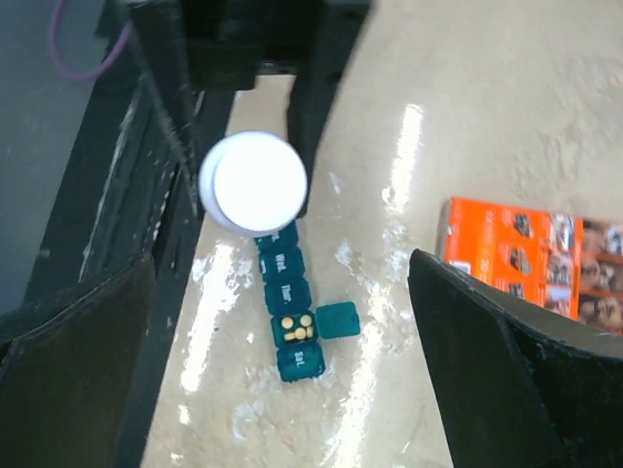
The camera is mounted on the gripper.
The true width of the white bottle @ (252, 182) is 4.8 cm.
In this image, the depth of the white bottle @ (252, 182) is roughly 17.8 cm.
